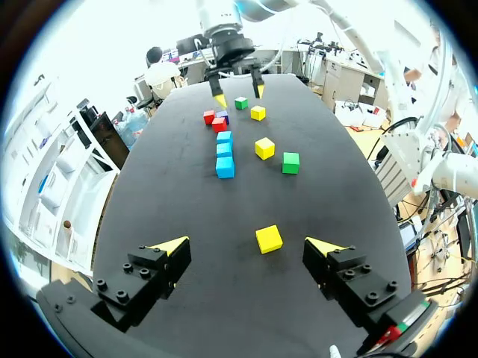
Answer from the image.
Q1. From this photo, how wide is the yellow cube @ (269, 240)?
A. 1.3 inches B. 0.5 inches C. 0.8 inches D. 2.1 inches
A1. A

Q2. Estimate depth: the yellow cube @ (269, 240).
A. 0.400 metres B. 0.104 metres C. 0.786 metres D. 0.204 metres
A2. D

